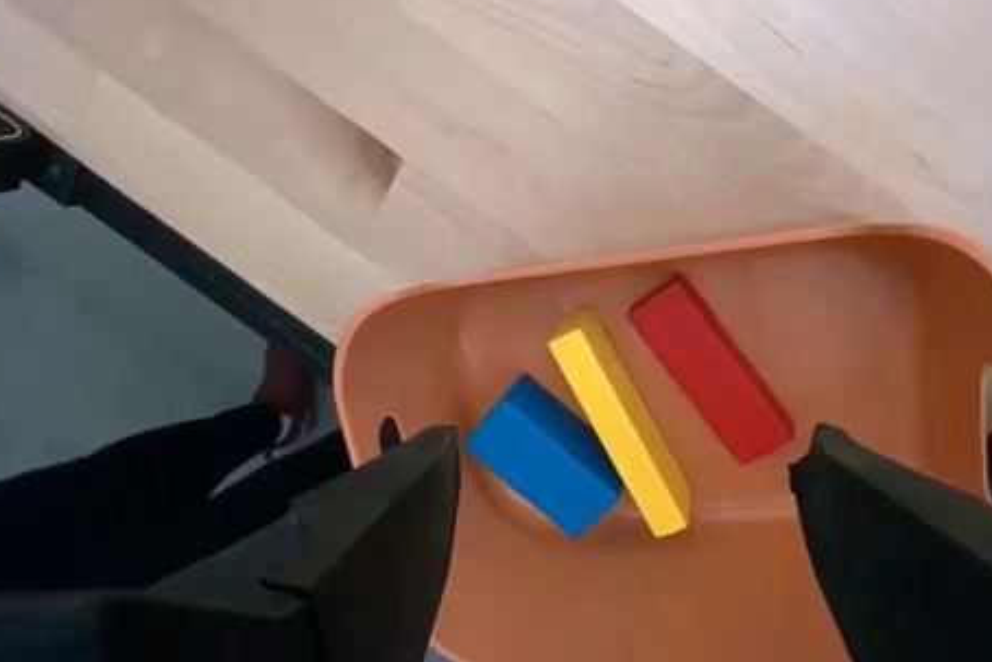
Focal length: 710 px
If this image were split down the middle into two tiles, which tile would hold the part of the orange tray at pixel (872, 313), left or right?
right
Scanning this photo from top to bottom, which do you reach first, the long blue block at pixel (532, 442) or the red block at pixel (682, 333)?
the red block
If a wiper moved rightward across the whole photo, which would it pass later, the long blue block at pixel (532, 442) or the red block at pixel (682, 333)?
the red block
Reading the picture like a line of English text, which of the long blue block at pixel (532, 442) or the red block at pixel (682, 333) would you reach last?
the red block
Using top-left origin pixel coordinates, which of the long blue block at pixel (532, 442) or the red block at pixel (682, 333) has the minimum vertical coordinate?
the red block
